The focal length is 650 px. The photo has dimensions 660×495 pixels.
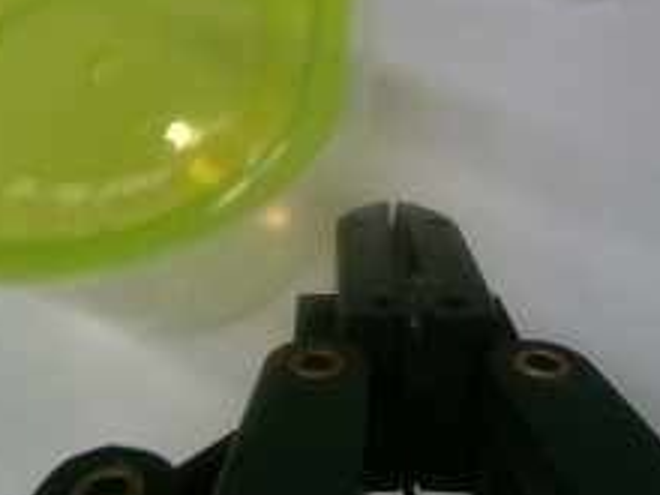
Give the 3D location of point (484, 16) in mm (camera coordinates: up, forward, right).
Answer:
(73, 203, 49)

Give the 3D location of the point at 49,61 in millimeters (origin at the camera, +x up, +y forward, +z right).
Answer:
(39, 136, -59)

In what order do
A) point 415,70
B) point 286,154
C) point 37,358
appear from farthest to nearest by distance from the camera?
point 415,70 → point 37,358 → point 286,154

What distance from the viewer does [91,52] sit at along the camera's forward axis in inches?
5.36

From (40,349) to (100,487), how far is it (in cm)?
11.8

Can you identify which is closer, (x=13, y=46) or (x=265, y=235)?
(x=13, y=46)

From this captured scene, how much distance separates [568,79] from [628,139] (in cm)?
2.6

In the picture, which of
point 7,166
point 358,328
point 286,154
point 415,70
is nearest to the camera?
point 358,328

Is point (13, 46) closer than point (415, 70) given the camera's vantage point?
Yes

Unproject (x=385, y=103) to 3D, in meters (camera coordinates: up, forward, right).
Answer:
(0.042, 0.190, 0.016)

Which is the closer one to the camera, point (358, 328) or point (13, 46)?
point (358, 328)

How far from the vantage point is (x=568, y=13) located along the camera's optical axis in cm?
20.0

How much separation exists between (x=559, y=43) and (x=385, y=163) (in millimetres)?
67

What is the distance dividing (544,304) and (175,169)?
0.089 m

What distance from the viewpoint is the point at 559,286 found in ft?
0.510

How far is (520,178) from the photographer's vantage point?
0.564ft

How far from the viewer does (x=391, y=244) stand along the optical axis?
9.3cm

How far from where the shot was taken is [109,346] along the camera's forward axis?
16.2 cm

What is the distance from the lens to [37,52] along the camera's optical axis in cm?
13.8

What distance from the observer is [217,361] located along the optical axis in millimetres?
157

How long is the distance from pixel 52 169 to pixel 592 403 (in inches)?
4.37

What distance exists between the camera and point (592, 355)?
0.147 m

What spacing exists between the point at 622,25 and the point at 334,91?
0.118 metres
